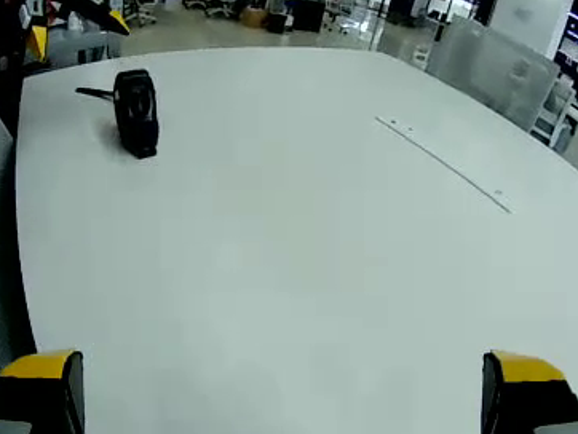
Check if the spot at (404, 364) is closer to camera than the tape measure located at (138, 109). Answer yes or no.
yes
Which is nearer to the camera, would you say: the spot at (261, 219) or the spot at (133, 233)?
spot at (133, 233)
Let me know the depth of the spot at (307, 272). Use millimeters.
299
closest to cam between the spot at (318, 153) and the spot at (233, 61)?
spot at (318, 153)
